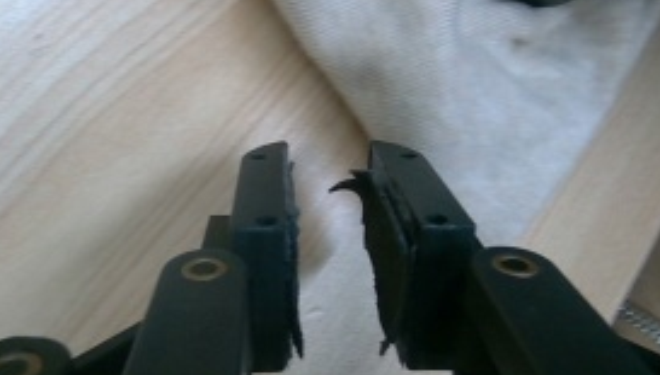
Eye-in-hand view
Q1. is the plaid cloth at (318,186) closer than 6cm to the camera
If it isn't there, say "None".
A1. None

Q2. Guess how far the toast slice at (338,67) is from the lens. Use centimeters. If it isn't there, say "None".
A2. None

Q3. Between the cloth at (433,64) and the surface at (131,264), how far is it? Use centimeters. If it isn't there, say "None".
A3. 7.7cm

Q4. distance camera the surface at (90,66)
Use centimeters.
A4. 10.4cm

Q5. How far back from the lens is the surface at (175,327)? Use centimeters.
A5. 6.0cm

